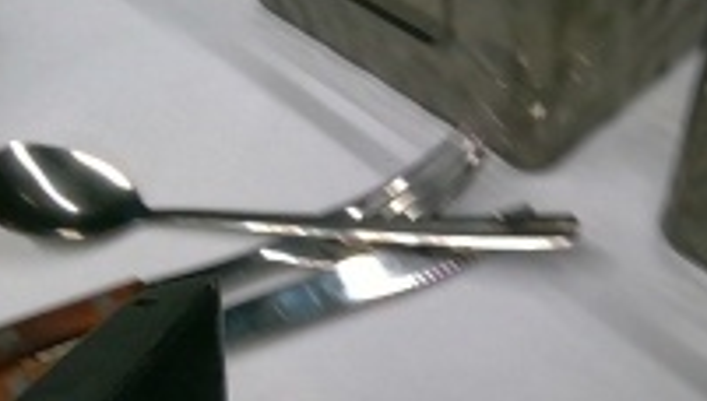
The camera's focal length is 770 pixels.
depth of the knife blade at [349, 290]
(in inches) Leave out the unit.
8.3
Estimate the distance that separates the spoon at [61, 188] and the point at [170, 142]. (in inches) Leave out the unit.
1.5
Find the depth of the spoon at [61, 188]. (in inches) Leave out the unit.
9.6
Depth-wise, which is further back, the point at [385, 145] or the point at [240, 72]?
point at [240, 72]
camera to the point at [652, 349] distance pls
(in inches) Leave out the unit.
7.3
Compute the norm of the vector from the point at [652, 349] to the knife blade at [349, 290]. (in inches) Leave out the unit.
3.2
Is the camera closer to the point at [680, 307] than to the point at [107, 65]?
yes
If you measured straight from the point at [385, 145] to the point at [680, 307] with a ruler, what would you get, in inches? Leave out the unit.
4.1
